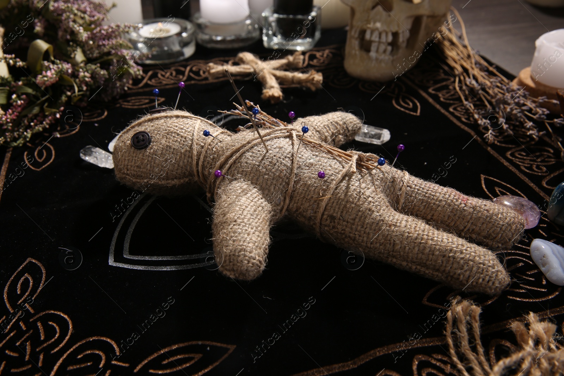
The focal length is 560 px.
Before I do anything, I need to know how wide the clear quartz crystal at 373,135 is. Answer in a sentence.
It measures about 0.013 m.
Camera-wise, the glass candle holder at 164,40 or the clear quartz crystal at 373,135, which is closer? Answer in a sentence.
The nearer one is the clear quartz crystal.
will need to grip the voodoo doll at 316,201, how wide is it
Answer in a sentence.
I'd put it at 0.109 m.
How long is the voodoo doll at 316,201, as best you can tell? Tell me briefly.
0.244 m or so.
Tell me how long the candle at 159,30 is, end to end. Tell me briefly.
close to 0.039 m
Please estimate how far the glass candle holder at 164,40 lies from the clear quartz crystal at 373,135. Tell me briefly.
About 0.223 m, straight-line.
